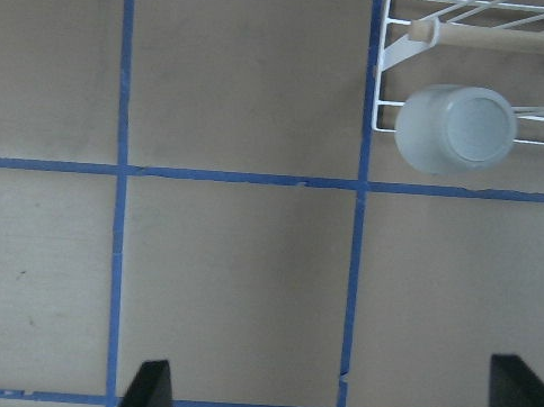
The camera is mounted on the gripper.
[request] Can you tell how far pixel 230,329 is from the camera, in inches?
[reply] about 21.6 inches
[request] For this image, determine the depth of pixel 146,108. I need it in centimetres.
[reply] about 51.5 centimetres
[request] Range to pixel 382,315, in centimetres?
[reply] about 54.4 centimetres
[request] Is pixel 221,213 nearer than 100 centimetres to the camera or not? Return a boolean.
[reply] true
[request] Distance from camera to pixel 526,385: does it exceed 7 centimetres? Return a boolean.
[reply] true
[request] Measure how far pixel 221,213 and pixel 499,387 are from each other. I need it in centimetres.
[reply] about 40.8 centimetres
